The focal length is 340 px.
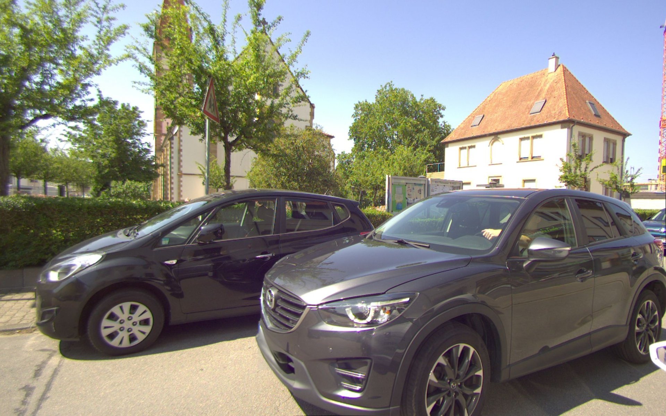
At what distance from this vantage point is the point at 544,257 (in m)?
2.67

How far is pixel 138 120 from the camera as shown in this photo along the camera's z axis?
37.9 meters

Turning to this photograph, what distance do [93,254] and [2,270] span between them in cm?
323

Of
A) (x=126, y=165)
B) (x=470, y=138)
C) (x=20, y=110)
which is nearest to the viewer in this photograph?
(x=20, y=110)

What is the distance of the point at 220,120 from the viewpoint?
7075 millimetres

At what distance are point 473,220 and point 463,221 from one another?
140 mm

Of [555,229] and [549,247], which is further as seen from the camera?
[555,229]

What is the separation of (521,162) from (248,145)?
27.4 metres

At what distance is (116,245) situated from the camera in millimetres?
3270

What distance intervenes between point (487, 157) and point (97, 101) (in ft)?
104

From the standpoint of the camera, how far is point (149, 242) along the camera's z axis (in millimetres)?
3388

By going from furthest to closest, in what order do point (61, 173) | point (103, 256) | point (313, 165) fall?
1. point (61, 173)
2. point (313, 165)
3. point (103, 256)

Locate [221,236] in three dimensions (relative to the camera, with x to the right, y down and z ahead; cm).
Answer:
(-127, 27, 380)

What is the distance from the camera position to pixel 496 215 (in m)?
4.03

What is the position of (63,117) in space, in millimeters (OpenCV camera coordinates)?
(-4530, -1486, 5687)

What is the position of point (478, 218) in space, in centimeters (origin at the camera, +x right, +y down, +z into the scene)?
(174, 10, 415)

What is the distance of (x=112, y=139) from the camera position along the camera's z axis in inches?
1347

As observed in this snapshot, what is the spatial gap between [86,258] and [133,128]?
4252 centimetres

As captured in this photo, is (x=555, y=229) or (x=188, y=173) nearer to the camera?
(x=555, y=229)

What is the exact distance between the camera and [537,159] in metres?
27.7

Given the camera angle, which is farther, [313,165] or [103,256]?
[313,165]

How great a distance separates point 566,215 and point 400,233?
1715 mm

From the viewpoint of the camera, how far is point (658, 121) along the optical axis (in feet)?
190
